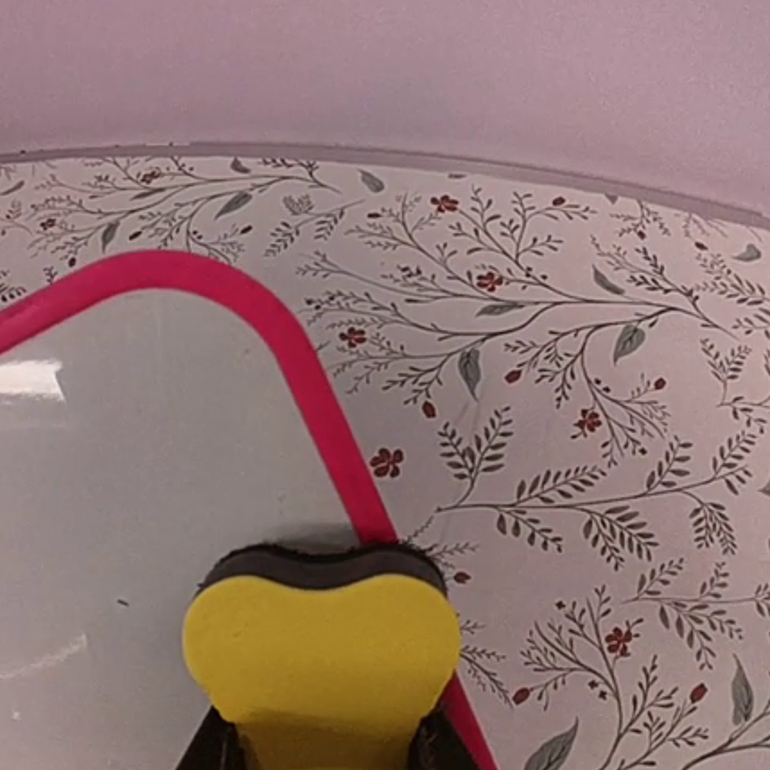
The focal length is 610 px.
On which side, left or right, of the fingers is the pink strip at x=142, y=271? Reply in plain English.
Relative to the gripper, the pink strip at x=142, y=271 is on the left.
